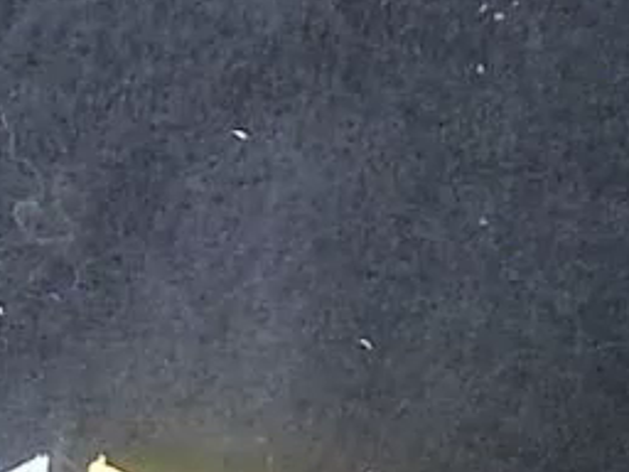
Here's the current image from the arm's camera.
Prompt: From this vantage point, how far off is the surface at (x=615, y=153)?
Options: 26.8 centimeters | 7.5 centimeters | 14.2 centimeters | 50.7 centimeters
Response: 14.2 centimeters

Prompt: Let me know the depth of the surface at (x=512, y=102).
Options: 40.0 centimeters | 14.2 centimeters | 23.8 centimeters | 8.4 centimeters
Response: 14.2 centimeters

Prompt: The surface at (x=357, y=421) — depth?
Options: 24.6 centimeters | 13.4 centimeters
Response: 13.4 centimeters

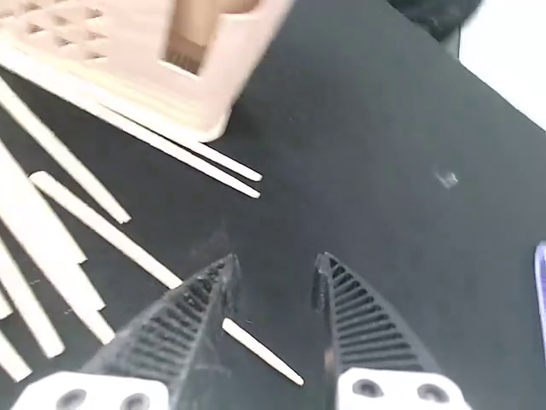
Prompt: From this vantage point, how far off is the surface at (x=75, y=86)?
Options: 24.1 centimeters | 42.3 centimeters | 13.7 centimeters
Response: 24.1 centimeters

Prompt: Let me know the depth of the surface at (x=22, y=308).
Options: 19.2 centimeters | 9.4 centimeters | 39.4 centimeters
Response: 19.2 centimeters

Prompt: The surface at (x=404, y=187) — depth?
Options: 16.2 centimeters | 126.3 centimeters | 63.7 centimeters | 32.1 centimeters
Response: 32.1 centimeters

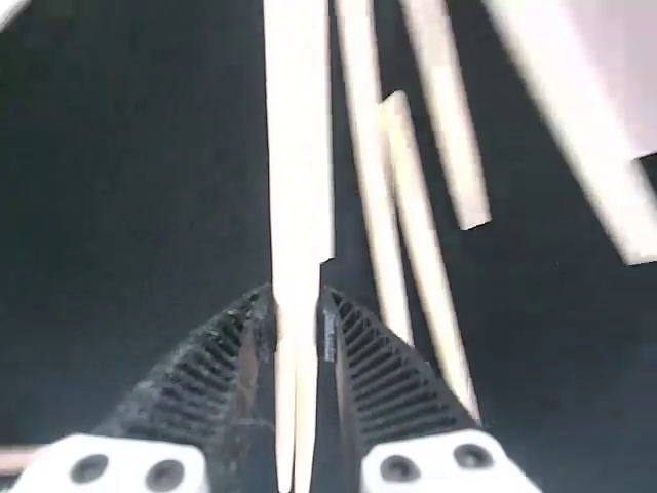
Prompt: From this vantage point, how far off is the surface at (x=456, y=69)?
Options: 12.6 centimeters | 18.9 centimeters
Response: 18.9 centimeters

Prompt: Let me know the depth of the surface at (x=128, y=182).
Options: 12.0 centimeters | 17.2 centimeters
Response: 17.2 centimeters

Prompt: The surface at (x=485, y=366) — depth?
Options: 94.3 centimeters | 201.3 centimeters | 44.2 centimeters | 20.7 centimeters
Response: 20.7 centimeters

